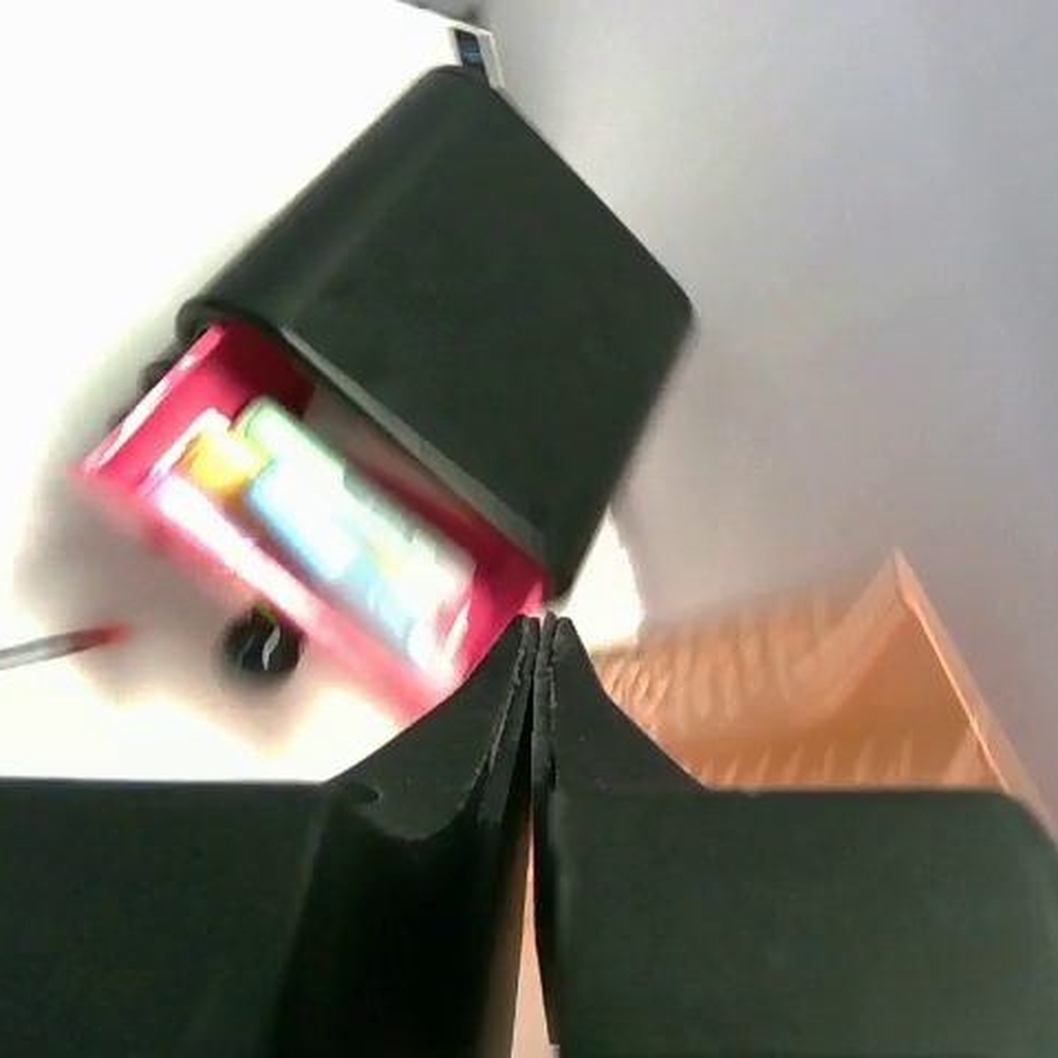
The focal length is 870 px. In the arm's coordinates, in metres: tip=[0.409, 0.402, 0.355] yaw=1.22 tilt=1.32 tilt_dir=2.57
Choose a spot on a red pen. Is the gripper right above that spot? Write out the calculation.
Red pen: at (65, 644)
Where the gripper would land: (85, 770)
Offset right in the picture ≈ -0.019 m
Offset up in the picture ≈ 0.056 m
Picture right, in the arm's axes = (cos(yaw), sin(yaw)) = (cos(1.22), sin(1.22)) = (0.344, 0.939)
Picture up, in the arm's axes = (-sin(yaw), cos(yaw)) = (-0.939, 0.344)
Move = offset right × picture right + offset up × picture up = -0.019 × (0.344, 0.939) + 0.056 × (-0.939, 0.344) = (-0.059, 0.001) m
Goal = tip + move = (0.409, 0.402) + (-0.059, 0.001) = (0.350, 0.403) m
Distance to move = √((-0.059)² + 0.001²) = 0.059 m
Lined up (within 0.02 m)? 0.059 ≥ 0.02, so no
